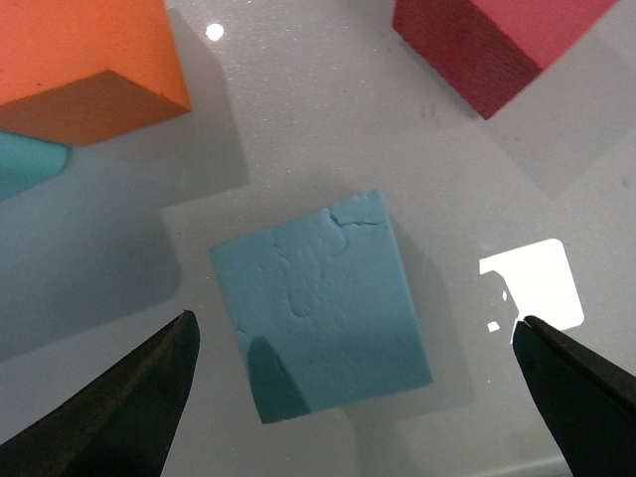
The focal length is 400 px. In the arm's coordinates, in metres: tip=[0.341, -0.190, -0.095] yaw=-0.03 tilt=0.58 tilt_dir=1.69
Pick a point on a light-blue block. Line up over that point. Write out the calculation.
Light-blue block: pixel (319, 297)
Where the gripper would land: (351, 317)
Error right in the picture ≈ -0.010 m
Error up in the picture ≈ 0.006 m
Picture right, in the arm's axes = (cos(yaw), sin(yaw)) = (cos(-0.03), sin(-0.03)) = (1.000, -0.030)
Picture up, in the arm's axes = (-sin(yaw), cos(yaw)) = (0.030, 1.000)
Move = error right × picture right + error up × picture up = -0.010 × (1.000, -0.030) + 0.006 × (0.030, 1.000) = (-0.010, 0.006) m
Target = tip + move = (0.341, -0.190) + (-0.010, 0.006) = (0.331, -0.184) m
Distance to move = √((-0.010)² + 0.006²) = 0.012 m
Lined up before the move (within 0.02 m)? 0.012 < 0.02, so yes
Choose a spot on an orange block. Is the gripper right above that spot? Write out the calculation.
Orange block: pixel (79, 50)
Where the gripper would land: (351, 317)
Error right in the picture ≈ -0.092 m
Error up in the picture ≈ 0.085 m
Picture right, in the arm's axes = (cos(yaw), sin(yaw)) = (cos(-0.03), sin(-0.03)) = (1.000, -0.030)
Picture up, in the arm's axes = (-sin(yaw), cos(yaw)) = (0.030, 1.000)
Move = error right × picture right + error up × picture up = -0.092 × (1.000, -0.030) + 0.085 × (0.030, 1.000) = (-0.089, 0.088) m
Target = tip + move = (0.341, -0.190) + (-0.089, 0.088) = (0.252, -0.102) m
Distance to move = √((-0.089)² + 0.088²) = 0.125 m
Lined up (within 0.02 m)? 0.125 ≥ 0.02, so no
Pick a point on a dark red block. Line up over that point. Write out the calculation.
Dark red block: pixel (497, 39)
Where the gripper would land: (351, 317)
Error right in the picture ≈ 0.042 m
Error up in the picture ≈ 0.085 m
Picture right, in the arm's axes = (cos(yaw), sin(yaw)) = (cos(-0.03), sin(-0.03)) = (1.000, -0.030)
Picture up, in the arm's axes = (-sin(yaw), cos(yaw)) = (0.030, 1.000)
Move = error right × picture right + error up × picture up = 0.042 × (1.000, -0.030) + 0.085 × (0.030, 1.000) = (0.045, 0.084) m
Target = tip + move = (0.341, -0.190) + (0.045, 0.084) = (0.386, -0.106) m
Distance to move = √(0.045² + 0.084²) = 0.095 m
Lined up before the move (within 0.02 m)? 0.095 ≥ 0.02, so no
